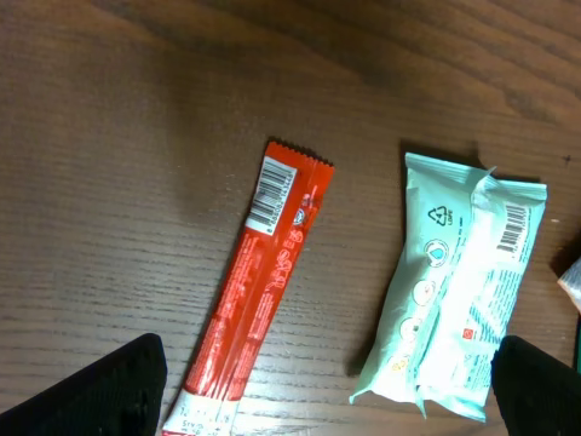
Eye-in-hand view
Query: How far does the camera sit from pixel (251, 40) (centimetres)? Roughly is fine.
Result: About 18 centimetres.
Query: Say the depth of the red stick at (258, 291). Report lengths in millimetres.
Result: Depth: 187 millimetres.
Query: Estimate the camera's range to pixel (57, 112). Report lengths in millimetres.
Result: 172 millimetres from the camera.
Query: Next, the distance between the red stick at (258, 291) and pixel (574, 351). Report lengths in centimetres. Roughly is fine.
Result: 20 centimetres
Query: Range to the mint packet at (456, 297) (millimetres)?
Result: The camera is 186 millimetres from the mint packet at (456, 297).
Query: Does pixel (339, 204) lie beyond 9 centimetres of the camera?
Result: Yep
